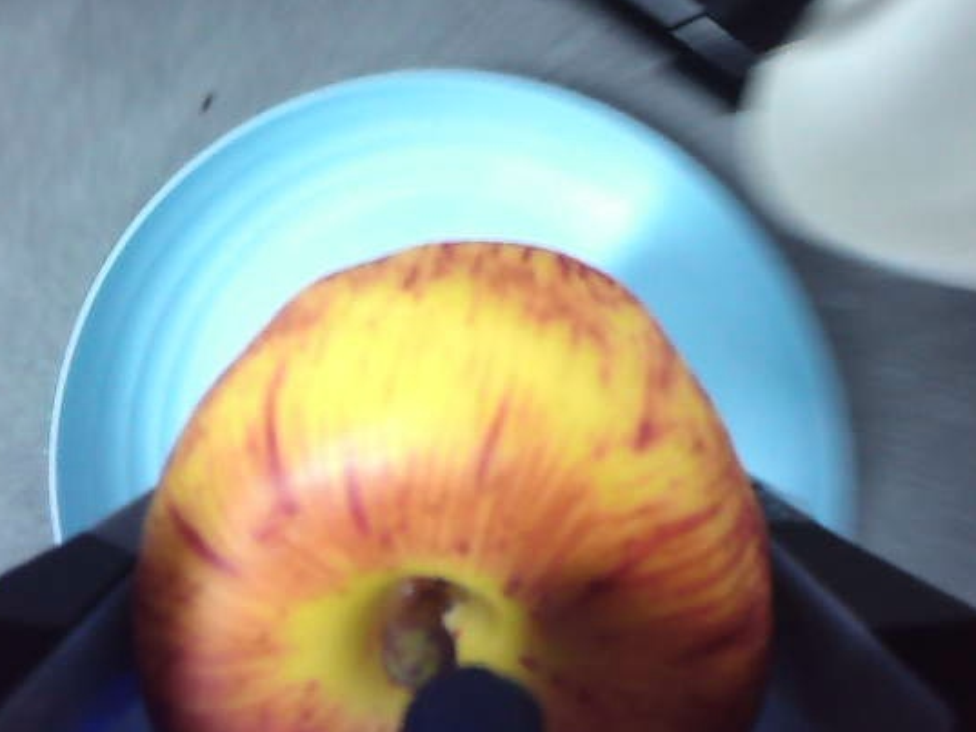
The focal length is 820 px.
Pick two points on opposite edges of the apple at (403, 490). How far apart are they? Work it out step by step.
Real size ≈ 6.3 cm
Opposite edges: (157, 490), (751, 490)
Size in the image = 751 - 157 = 594 px
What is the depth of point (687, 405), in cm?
8.4
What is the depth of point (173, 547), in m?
0.084
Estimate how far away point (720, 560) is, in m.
0.080
